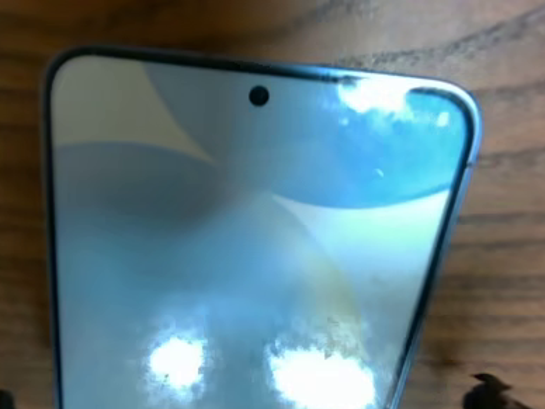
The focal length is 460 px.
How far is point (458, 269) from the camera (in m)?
0.10
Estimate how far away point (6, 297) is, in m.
0.10
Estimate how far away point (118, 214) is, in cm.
9.2
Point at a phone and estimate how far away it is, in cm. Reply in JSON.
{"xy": [256, 182], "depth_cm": 8.8}
